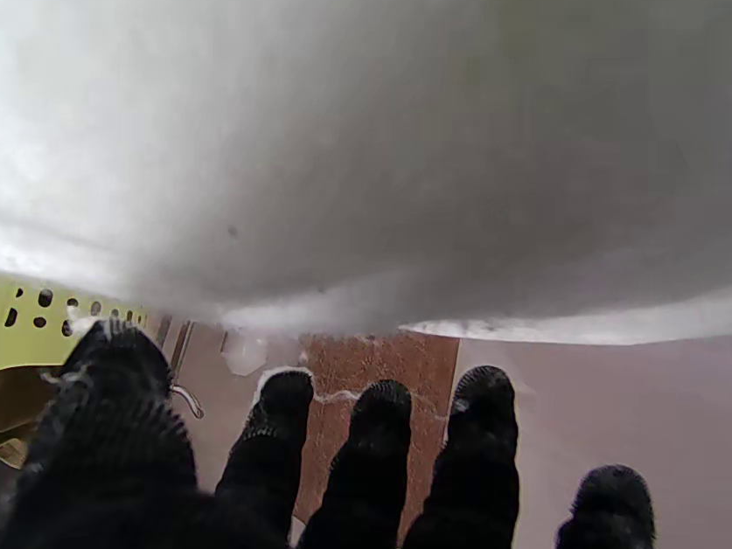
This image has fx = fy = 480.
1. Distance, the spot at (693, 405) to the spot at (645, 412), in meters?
0.034 meters
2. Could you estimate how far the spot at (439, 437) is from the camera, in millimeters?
428 millimeters
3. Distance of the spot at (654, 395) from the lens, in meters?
0.398 meters
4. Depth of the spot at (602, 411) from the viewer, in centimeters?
40.2 centimeters
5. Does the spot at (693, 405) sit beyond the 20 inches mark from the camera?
No
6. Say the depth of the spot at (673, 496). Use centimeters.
37.3 centimeters
